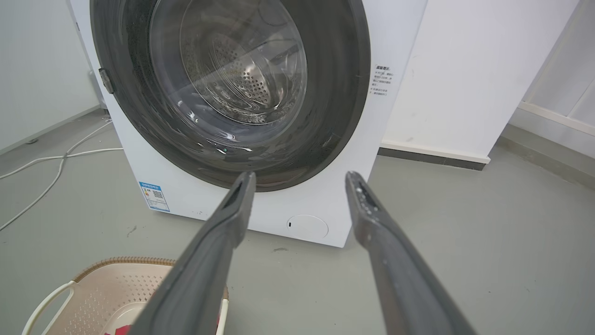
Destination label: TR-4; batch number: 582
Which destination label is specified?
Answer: The specified destination label is TR-4.
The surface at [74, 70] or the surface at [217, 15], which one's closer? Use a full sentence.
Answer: Between the surface at [217, 15] and the surface at [74, 70], the one that comes first in depth is the surface at [217, 15].
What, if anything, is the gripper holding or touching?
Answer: Nothing visible.
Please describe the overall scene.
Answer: A white front-loading washing machine with a dark round door frame stands on a plain grey floor. A cream perforated basket with something red inside sits at the lower left, and pale cables run along the floor to the left of the machine. Two dark gripper fingers extend into view from the bottom of the photo.
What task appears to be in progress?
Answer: The robot appears to be doing laundry, although the photo does not show whether it is loading or unloading.
